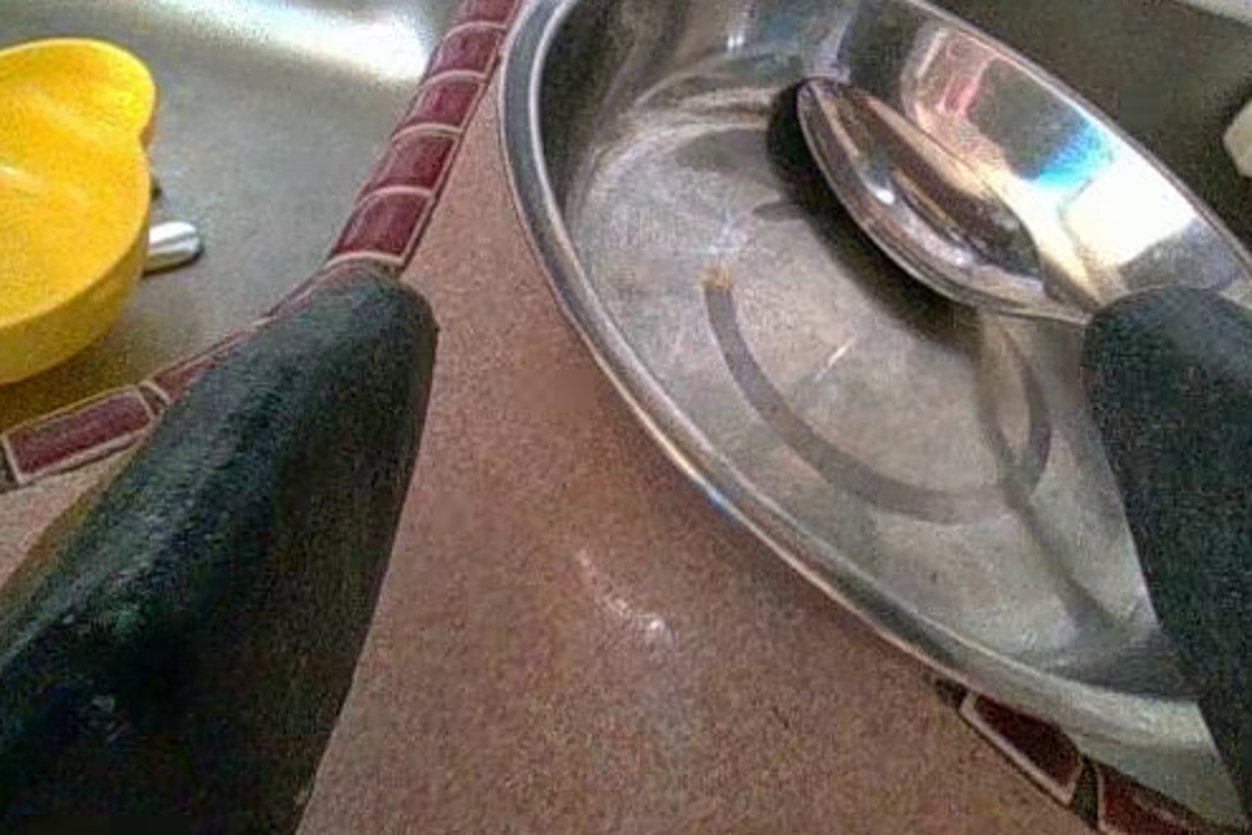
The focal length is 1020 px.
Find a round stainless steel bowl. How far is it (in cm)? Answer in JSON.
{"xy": [896, 433], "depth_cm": 18.0}
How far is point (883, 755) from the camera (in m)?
0.14
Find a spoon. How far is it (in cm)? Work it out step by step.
Pixel: (909, 188)
Opposite edges: (803, 84), (1037, 318)
Size in the image = √((1037 − 803)² + (318 − 84)²) = 331 px
Actual size ≈ 6.7 cm
Distance from the camera = focal length × actual size / size in the image = 1020 × 6.7 / 331 = 20.6 cm
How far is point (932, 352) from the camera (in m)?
0.19
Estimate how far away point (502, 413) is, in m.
0.16
